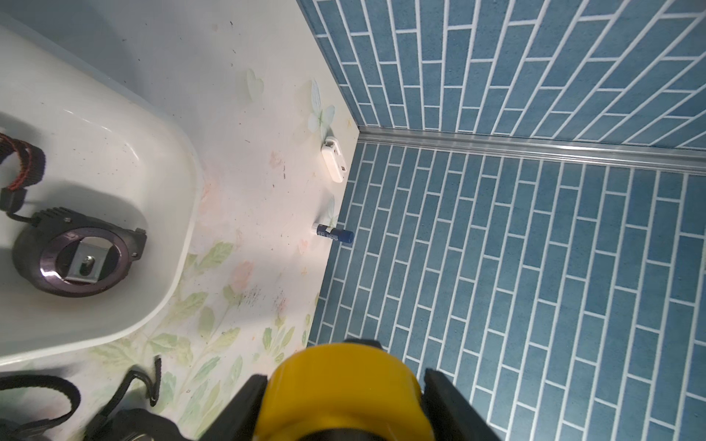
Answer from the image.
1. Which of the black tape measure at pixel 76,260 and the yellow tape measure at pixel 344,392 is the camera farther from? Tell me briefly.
Looks like the black tape measure.
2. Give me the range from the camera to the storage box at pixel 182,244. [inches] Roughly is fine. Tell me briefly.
9 inches.
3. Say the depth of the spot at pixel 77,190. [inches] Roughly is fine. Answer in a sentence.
I'd estimate 8 inches.
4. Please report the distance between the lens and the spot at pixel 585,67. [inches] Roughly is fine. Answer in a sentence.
It's 16 inches away.
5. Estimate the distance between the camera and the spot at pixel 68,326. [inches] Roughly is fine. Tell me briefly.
7 inches, roughly.
